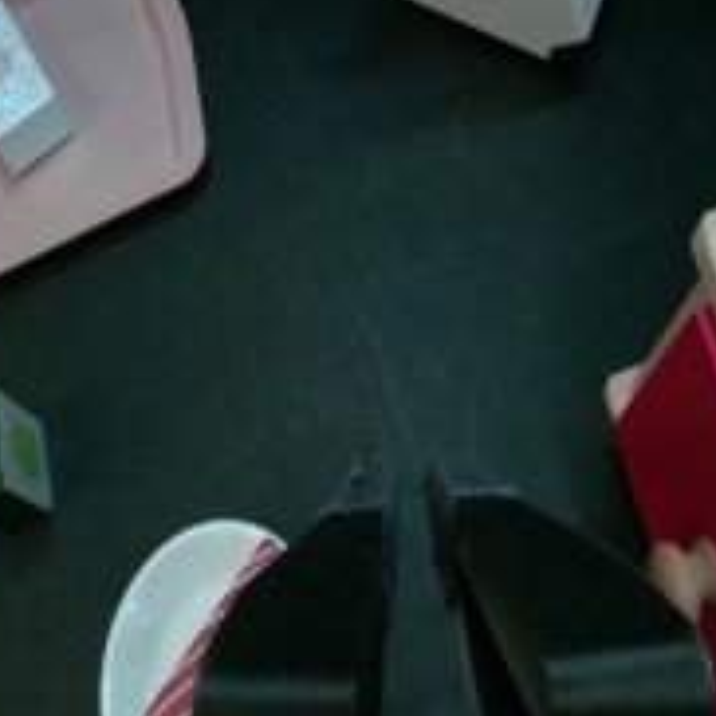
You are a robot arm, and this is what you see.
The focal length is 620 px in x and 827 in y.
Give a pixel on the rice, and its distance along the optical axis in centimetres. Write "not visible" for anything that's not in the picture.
not visible
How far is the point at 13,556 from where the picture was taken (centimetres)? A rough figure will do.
30
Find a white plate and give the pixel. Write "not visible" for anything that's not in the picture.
159,607
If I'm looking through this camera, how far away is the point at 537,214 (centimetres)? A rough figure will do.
33
